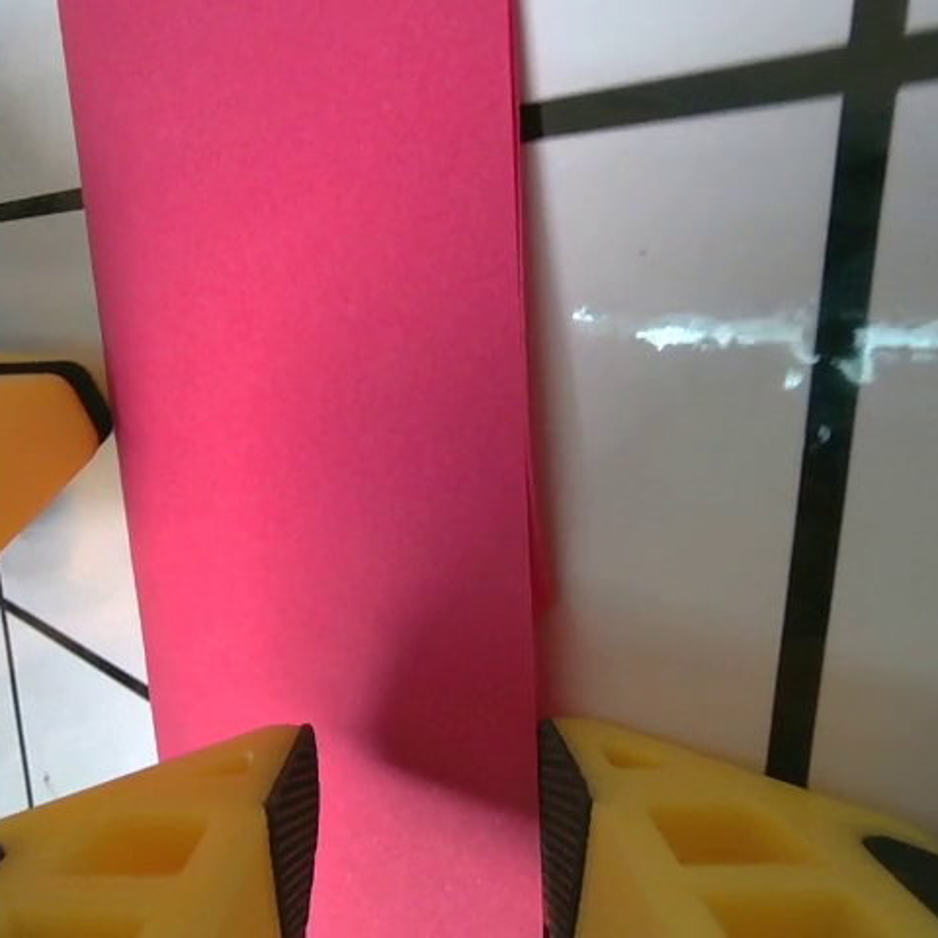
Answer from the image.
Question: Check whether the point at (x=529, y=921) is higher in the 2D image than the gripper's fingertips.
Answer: No.

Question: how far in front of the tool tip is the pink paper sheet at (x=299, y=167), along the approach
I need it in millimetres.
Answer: 43

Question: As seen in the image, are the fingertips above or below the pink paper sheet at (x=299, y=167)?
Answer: Below.

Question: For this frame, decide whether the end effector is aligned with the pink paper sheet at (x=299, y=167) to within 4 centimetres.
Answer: No.

